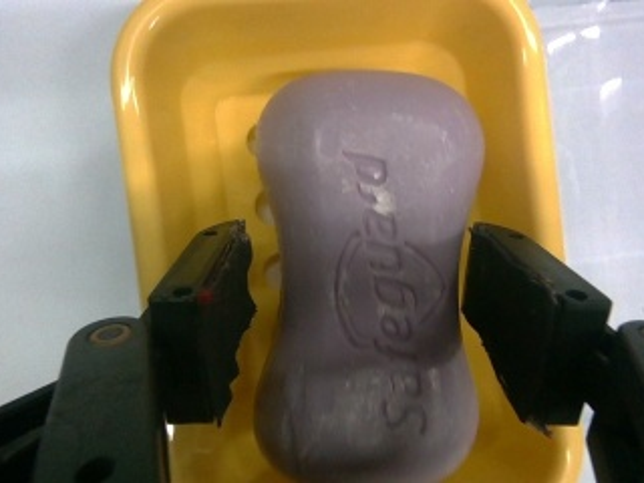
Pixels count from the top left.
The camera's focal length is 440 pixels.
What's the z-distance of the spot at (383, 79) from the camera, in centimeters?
7.8
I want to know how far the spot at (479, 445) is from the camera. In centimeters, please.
11.4
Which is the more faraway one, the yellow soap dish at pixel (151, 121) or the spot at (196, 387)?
yellow soap dish at pixel (151, 121)
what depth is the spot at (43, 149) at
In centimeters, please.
11.9
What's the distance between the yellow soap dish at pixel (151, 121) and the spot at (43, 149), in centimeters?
5.1
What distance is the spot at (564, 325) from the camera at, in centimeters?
6.5
